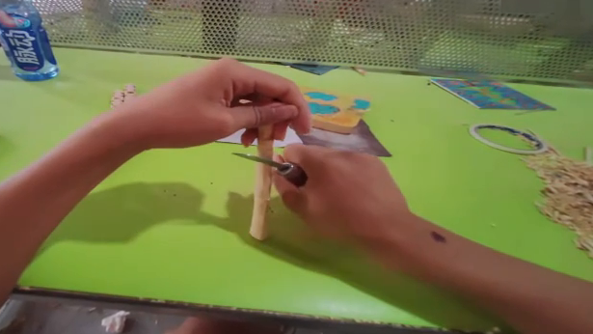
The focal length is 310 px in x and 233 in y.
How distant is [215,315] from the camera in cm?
22.4

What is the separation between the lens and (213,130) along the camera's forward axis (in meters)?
0.171

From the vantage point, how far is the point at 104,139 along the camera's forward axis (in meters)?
0.152

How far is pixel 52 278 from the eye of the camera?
0.731 ft

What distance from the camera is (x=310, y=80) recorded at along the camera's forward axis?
0.631 meters

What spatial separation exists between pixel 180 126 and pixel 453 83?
2.481 feet

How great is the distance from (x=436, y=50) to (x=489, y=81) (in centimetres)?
14.9

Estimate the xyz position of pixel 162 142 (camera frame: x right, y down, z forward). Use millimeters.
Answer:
(-78, -19, 167)

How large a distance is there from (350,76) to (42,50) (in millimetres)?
608

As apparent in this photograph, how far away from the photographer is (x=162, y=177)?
1.030 ft

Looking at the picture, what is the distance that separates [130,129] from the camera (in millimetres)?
155

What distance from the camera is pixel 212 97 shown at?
0.551 feet

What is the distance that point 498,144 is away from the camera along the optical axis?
0.542 m

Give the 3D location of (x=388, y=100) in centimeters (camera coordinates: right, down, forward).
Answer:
(16.1, -16.9, 61.6)

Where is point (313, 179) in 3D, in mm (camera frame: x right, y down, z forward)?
(10, 10, 233)
